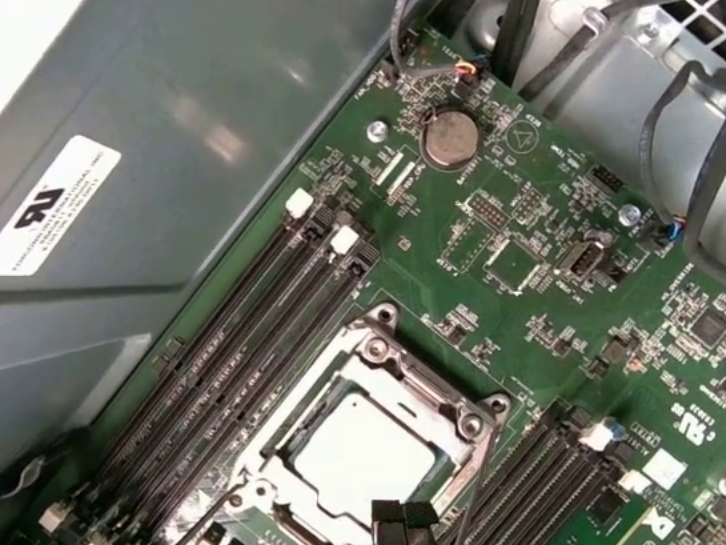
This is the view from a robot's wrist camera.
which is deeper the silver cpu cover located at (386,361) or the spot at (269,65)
The silver cpu cover located at (386,361) is further away.
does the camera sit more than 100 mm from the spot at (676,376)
Yep.
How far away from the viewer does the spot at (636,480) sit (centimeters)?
Its depth is about 18 cm.
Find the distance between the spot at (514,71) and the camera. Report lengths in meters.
It's about 0.21 m away.
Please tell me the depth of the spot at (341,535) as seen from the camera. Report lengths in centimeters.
The camera is 20 cm from the spot at (341,535).
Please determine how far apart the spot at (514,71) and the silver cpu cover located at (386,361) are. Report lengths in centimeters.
Roughly 13 cm.
